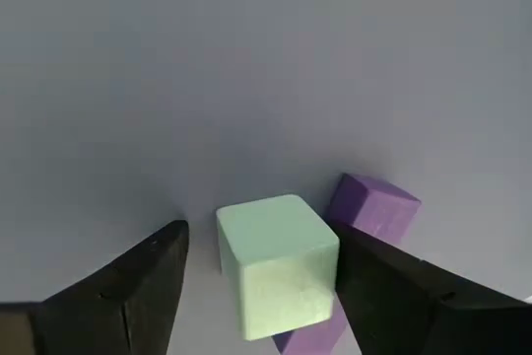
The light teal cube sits 2.5 centimeters from the gripper's fingertips.
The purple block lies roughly 4.3 centimeters from the fingertips.
